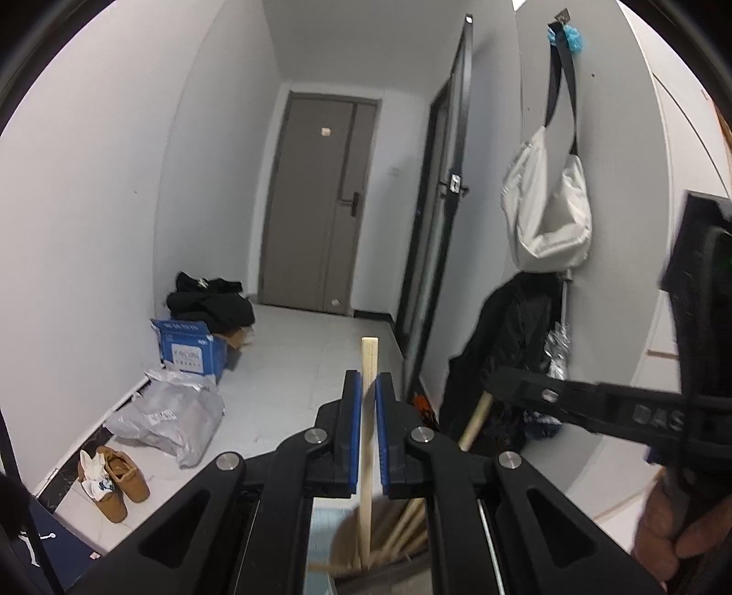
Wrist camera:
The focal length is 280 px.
Query: Hey, which is nearer the camera, the point at (x=305, y=483) or the point at (x=226, y=238)?
Result: point at (x=305, y=483)
Query: How far from the camera would you say the point at (x=252, y=386) is? (in cm) Just the number.
Result: 120
Query: how far apart the point at (x=226, y=238) and the point at (x=393, y=267)
(in cm) Just the number.
Result: 137
